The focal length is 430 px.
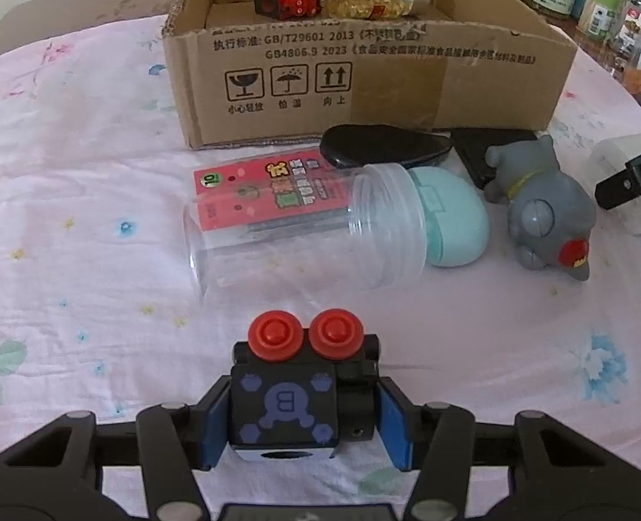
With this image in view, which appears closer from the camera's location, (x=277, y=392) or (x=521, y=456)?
(x=521, y=456)

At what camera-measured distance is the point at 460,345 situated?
17.7 centimetres

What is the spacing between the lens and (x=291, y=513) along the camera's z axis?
2.27 inches

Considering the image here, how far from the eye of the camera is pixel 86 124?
26.1cm

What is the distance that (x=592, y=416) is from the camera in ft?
0.52

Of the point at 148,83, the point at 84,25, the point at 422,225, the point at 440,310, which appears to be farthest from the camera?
the point at 84,25

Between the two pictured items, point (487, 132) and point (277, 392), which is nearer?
point (277, 392)

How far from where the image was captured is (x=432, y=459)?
0.246ft

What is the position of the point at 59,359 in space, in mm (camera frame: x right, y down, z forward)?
(-115, 42, 162)

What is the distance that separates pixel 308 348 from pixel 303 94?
148mm

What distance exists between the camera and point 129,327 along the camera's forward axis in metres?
0.17

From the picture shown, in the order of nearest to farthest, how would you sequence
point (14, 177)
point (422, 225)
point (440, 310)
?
point (422, 225) → point (440, 310) → point (14, 177)

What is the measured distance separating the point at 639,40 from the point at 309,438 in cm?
51.0

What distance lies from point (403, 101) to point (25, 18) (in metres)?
0.58

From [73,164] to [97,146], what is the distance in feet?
0.07

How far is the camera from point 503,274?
0.20m

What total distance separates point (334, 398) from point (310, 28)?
0.17m

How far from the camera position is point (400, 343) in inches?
6.97

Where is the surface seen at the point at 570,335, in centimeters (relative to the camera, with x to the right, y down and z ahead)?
(12.1, 3.5, 18.2)

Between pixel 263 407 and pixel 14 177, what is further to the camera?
pixel 14 177

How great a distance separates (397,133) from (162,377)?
0.18 metres

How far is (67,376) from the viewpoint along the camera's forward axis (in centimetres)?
15.8

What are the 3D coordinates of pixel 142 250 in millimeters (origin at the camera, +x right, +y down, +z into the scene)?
(-87, -6, 200)
